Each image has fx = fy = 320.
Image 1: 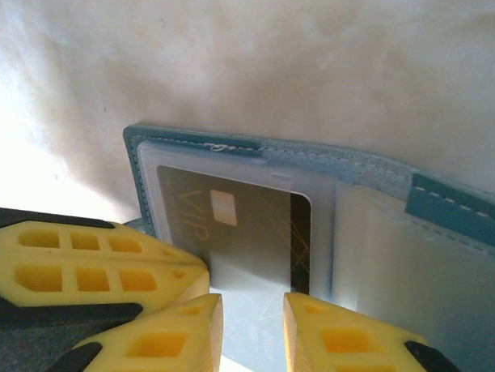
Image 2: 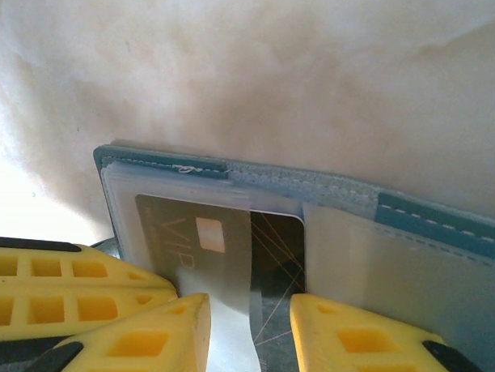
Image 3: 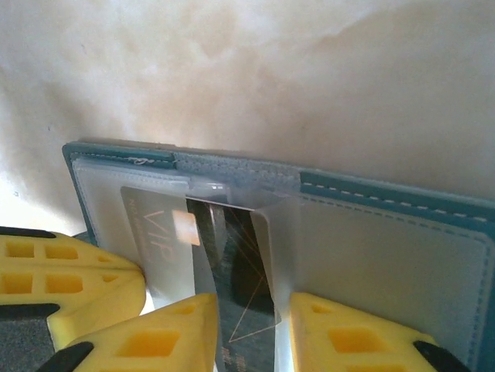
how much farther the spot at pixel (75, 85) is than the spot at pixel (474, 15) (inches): 2.4
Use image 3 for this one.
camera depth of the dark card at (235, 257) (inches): 3.5
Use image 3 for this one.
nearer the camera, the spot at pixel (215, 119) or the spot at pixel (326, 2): spot at pixel (326, 2)
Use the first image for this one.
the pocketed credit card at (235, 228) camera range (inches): 3.9
